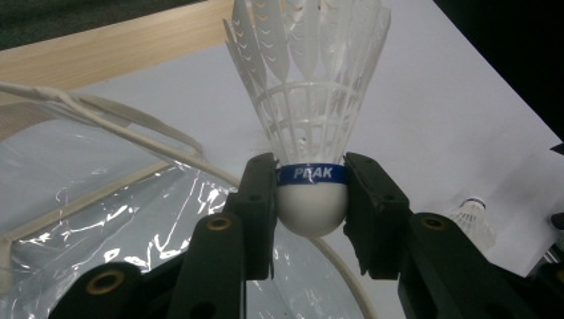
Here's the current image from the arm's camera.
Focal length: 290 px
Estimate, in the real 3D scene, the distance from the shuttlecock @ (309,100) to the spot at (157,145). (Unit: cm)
8.8 cm.
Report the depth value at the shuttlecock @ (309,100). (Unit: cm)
8.9 cm.
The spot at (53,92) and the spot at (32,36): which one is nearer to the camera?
The spot at (53,92).
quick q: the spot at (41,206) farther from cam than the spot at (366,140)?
No.
